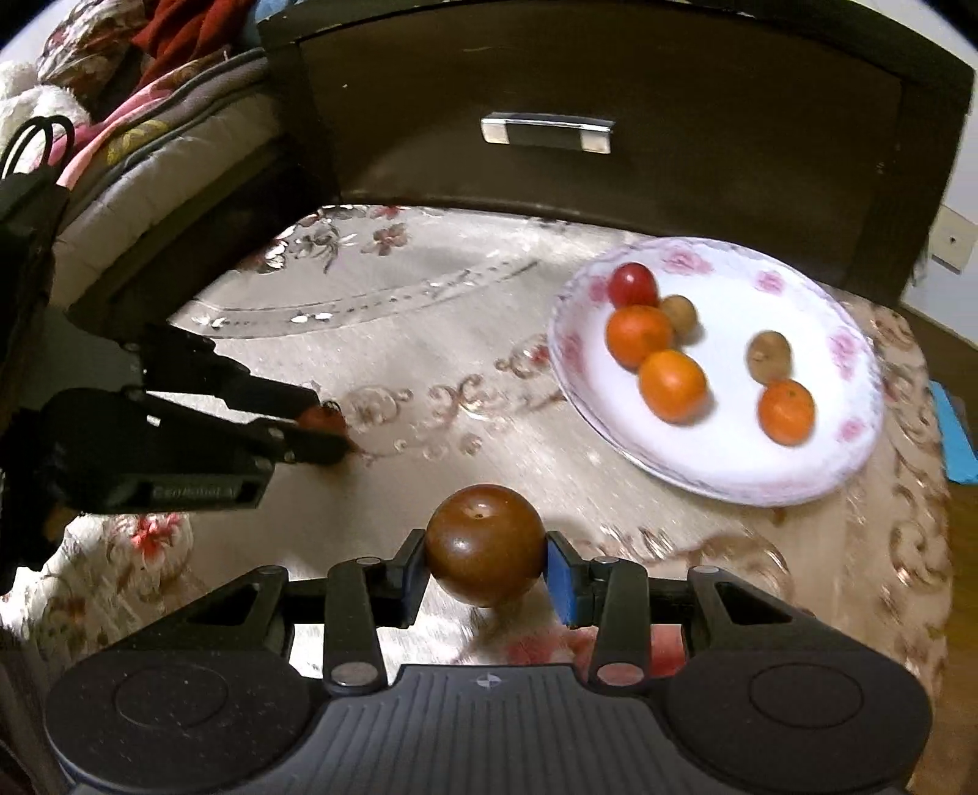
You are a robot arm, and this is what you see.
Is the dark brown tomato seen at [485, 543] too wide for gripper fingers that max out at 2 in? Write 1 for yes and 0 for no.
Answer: 0
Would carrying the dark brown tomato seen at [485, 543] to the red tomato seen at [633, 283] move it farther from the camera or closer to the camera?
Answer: farther
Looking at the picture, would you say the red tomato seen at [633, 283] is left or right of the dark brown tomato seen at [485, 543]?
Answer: right
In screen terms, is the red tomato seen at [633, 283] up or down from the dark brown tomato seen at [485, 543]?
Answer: up
